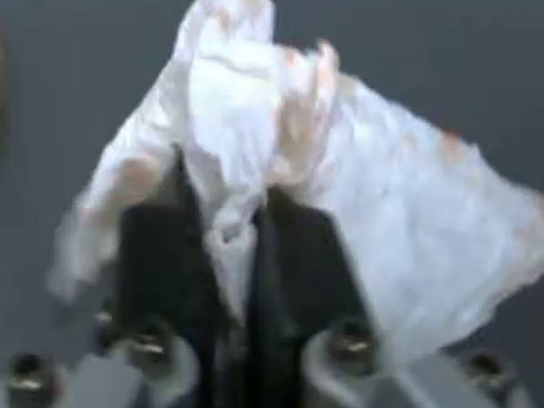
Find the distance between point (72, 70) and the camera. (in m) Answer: 0.174 m
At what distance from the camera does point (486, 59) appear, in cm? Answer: 18.1 cm
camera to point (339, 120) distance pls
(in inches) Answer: 4.9 in
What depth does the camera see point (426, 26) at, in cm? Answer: 19.3 cm
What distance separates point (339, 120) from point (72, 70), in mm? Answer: 90 mm
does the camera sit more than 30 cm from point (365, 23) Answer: no
